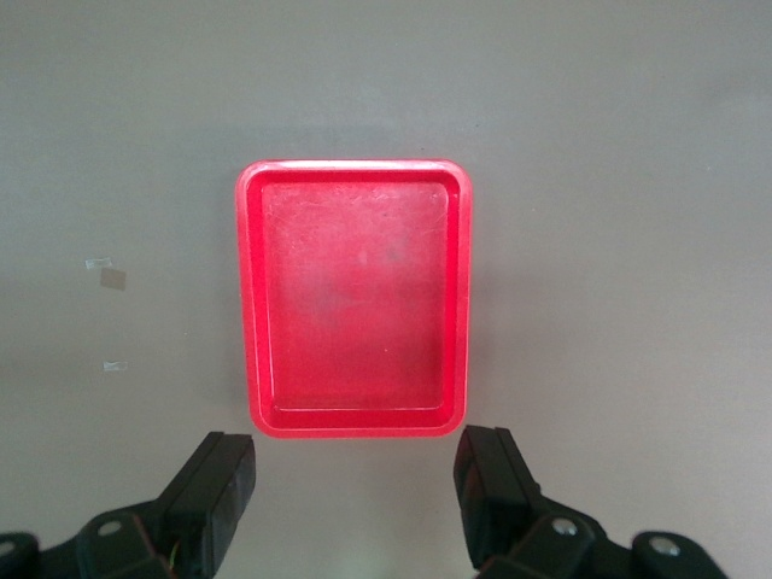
How far is the red tray at (355, 246) from the fingertips, broken down into sideways, up-down and forward-back? Answer: 2.6 cm to the left; 6.7 cm up; 40.5 cm forward
